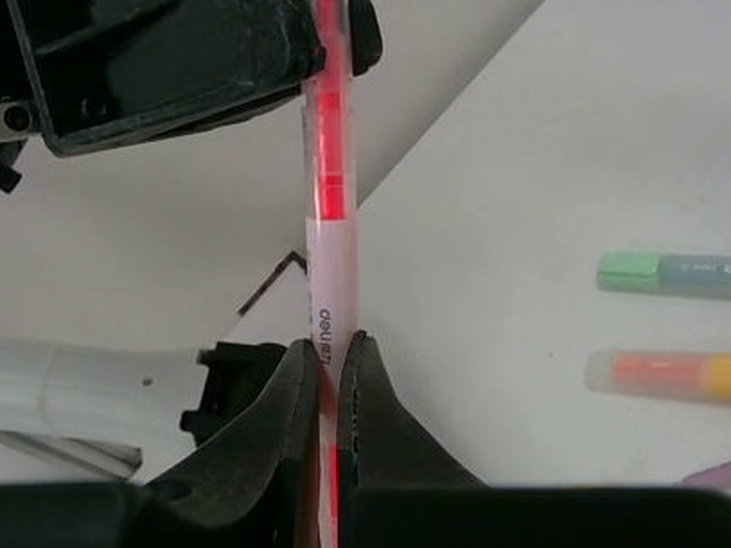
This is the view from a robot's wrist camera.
Tell me the distance between the camera and the point at (115,44). Use meters. Number only. 0.162
Tell me the distance between the camera and the point at (487,265). Use meters. Number only. 0.560
Tell me the distance between the camera and the point at (149,76). Use meters. Number only. 0.156
Tell me the distance between the camera and the point at (485,211). Use meters. Number only. 0.596
Tell me the distance between the camera and the point at (193,110). Use meters. Number only. 0.147
Tell me the distance between the camera and the point at (446,114). Use meters. Number only. 0.719
Give the 3D distance separating the point at (485,211) and the point at (484,376). Use meters. Number only. 0.157
Distance, the point at (193,110) to the point at (149,76) (meters)? Number only. 0.018
